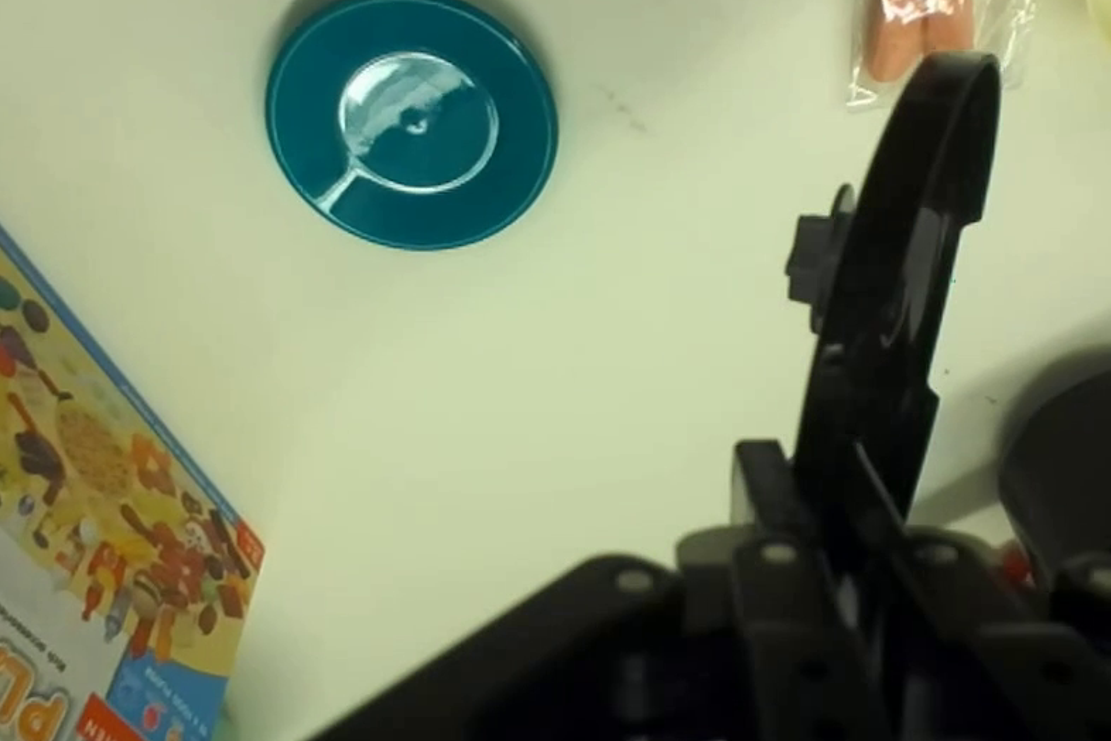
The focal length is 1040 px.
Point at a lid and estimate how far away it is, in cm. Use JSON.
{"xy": [410, 113], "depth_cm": 35.6}
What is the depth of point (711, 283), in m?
0.41
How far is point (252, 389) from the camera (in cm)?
43.7
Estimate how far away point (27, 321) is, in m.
0.38
